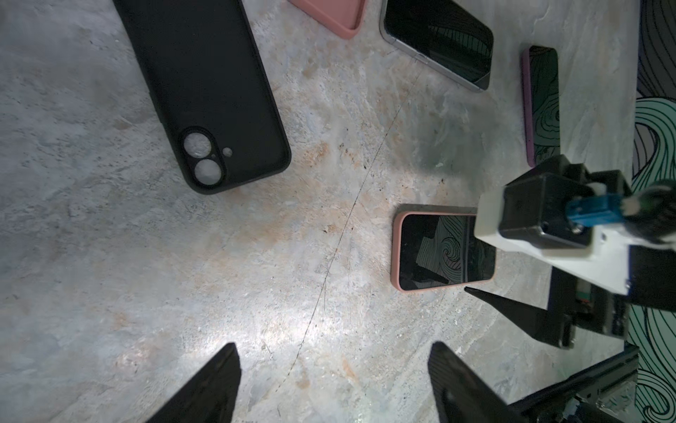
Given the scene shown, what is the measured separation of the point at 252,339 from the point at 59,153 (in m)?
0.160

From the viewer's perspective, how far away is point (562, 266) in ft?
0.456

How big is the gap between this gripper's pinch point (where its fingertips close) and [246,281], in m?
0.106

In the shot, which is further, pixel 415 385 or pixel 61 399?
pixel 415 385

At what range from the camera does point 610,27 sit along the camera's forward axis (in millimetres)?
416

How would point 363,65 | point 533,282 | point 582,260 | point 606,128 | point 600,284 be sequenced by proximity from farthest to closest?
point 606,128 → point 533,282 → point 363,65 → point 600,284 → point 582,260

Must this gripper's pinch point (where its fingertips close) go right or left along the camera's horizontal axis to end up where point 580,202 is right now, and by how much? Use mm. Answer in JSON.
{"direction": "right", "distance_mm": 124}

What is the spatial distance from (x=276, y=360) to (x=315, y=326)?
38mm

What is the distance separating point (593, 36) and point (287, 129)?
55.2 centimetres

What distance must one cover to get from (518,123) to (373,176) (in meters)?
0.240

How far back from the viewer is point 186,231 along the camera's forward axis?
162mm

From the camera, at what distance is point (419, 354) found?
251 millimetres

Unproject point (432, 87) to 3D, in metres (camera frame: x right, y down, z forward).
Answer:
(0.105, -0.128, 0.250)

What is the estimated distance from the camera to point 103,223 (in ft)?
0.471

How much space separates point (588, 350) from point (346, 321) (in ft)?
1.635

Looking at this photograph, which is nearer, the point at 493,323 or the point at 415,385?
the point at 415,385

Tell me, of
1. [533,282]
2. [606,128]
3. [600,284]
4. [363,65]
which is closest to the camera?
[600,284]

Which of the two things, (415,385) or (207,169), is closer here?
(207,169)

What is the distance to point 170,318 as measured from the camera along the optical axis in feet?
0.521

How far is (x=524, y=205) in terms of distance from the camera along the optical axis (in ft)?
0.414

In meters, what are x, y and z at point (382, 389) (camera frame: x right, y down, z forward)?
(0.049, 0.157, 0.232)

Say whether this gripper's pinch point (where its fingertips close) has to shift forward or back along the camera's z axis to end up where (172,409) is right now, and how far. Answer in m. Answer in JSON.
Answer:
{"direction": "back", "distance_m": 0.031}

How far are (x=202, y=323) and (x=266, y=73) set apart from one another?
178mm

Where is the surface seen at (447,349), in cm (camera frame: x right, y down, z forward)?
(4.1, 4.4, 8.5)

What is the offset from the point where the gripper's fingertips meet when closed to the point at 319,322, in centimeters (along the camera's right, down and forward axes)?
(-1.1, 3.2, 10.9)

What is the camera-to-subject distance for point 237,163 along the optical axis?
0.562ft

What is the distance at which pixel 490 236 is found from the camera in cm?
14.0
